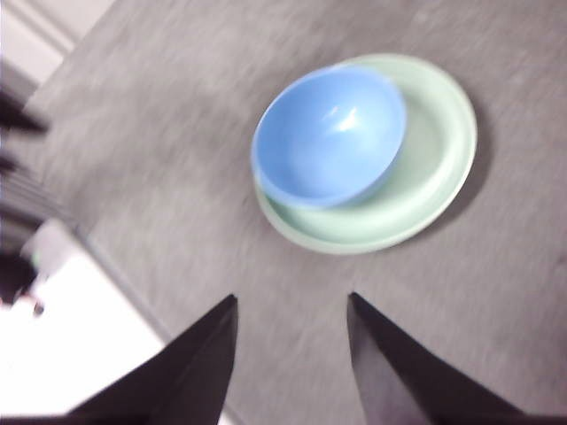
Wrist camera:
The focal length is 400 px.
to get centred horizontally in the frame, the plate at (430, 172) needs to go left.
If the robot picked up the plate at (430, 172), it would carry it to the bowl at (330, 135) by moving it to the left in the frame.
